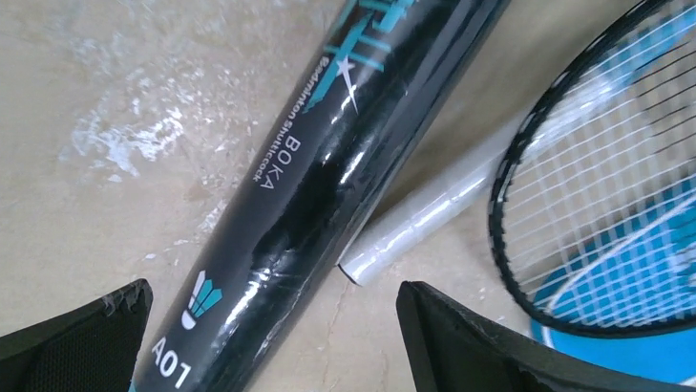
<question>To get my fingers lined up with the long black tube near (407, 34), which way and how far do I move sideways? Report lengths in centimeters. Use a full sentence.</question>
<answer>To line the gripper up with the long black tube near (407, 34), it needs to move 5 centimeters right.</answer>
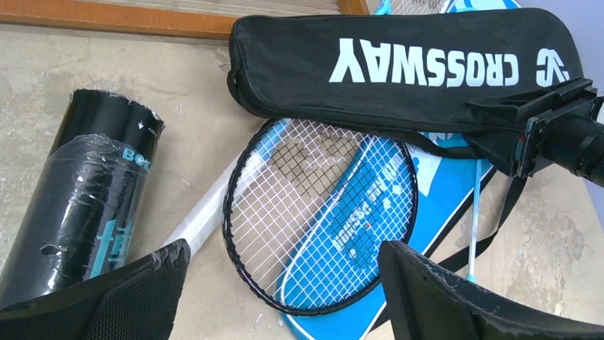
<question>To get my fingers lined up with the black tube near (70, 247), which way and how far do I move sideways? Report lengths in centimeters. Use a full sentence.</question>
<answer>To line the gripper up with the black tube near (70, 247), it needs to move 14 centimeters left.</answer>
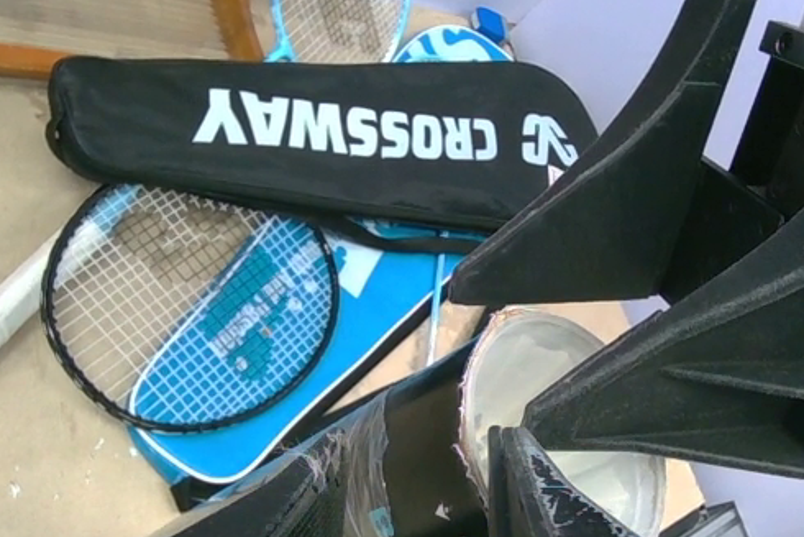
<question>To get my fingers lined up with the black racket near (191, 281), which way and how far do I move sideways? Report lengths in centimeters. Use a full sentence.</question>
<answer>To line the gripper up with the black racket near (191, 281), it needs to move 20 centimeters left.</answer>
